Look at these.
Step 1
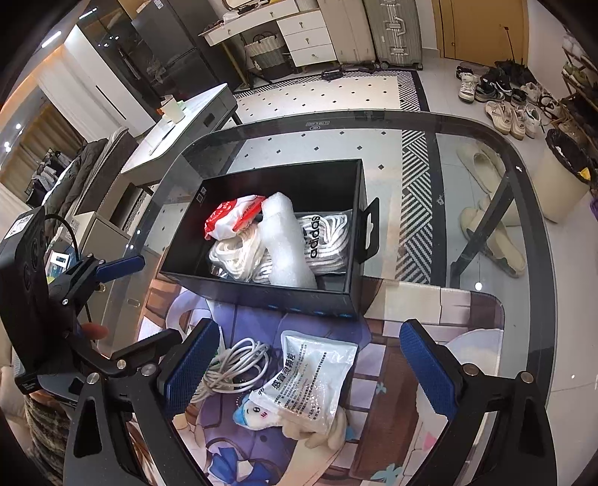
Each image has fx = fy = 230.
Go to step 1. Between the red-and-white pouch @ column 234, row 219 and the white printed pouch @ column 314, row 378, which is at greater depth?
The red-and-white pouch.

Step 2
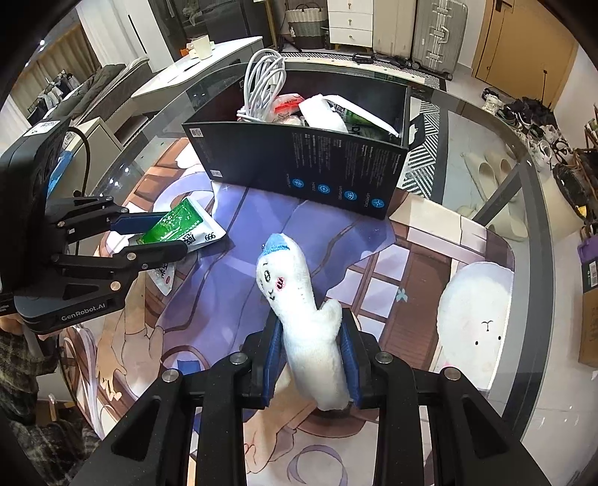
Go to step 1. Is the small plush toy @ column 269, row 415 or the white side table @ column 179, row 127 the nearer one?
The small plush toy is the nearer one.

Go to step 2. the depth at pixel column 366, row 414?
Roughly 129 millimeters from the viewpoint.

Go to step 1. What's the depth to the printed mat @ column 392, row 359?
Roughly 171 millimeters from the viewpoint.

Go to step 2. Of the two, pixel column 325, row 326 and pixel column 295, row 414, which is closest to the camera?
Going with pixel column 325, row 326.

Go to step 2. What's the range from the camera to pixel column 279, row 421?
Depth: 131 millimeters.

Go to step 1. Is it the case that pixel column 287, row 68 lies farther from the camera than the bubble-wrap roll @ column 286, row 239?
yes

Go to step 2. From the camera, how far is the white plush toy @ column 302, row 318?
Maybe 99 millimeters.

